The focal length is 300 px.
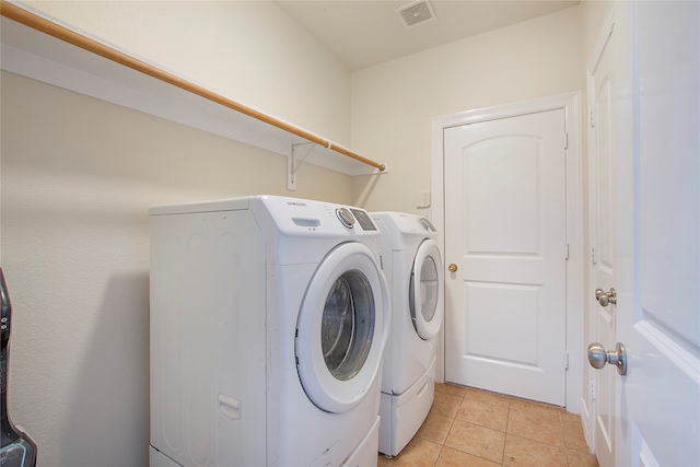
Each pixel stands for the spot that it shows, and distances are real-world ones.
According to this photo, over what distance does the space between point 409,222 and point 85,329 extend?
1450 mm

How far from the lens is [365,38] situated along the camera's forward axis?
2279mm

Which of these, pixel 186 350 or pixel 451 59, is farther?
pixel 451 59

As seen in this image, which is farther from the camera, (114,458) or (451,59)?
(451,59)

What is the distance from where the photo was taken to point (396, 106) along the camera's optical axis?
8.36 feet

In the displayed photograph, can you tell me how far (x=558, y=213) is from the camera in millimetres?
1990

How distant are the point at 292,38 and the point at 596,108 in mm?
1856

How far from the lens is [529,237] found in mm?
2072

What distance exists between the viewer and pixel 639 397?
1.67 ft

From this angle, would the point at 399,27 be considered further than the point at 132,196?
Yes

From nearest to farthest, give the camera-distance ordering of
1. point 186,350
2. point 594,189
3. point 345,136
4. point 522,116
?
point 186,350
point 594,189
point 522,116
point 345,136

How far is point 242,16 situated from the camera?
67.1 inches

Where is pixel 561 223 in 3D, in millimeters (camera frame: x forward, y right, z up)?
(1982, 1378, 64)

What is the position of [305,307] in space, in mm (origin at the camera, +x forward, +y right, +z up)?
(880, -128, -215)

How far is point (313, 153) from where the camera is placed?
84.1 inches

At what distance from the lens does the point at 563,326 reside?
78.1 inches

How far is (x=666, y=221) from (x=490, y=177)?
1.88 meters

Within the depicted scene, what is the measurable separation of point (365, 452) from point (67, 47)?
5.64 feet

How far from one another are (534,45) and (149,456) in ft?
10.2

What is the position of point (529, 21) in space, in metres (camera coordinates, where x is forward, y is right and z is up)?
(2.07, 1.22, 1.44)

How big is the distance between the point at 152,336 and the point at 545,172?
2379mm

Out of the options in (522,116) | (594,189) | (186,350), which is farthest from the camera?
(522,116)

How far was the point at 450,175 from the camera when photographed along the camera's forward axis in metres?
2.33
